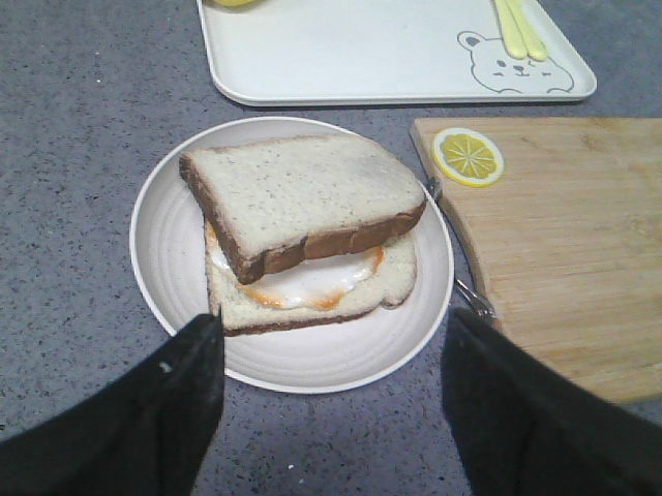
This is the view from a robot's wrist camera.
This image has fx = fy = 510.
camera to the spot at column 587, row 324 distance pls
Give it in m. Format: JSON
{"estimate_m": 0.33}
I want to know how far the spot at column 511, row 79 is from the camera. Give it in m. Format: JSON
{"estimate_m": 0.50}
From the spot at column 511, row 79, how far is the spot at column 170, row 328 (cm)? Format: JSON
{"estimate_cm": 40}
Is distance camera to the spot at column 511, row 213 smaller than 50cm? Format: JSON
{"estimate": true}
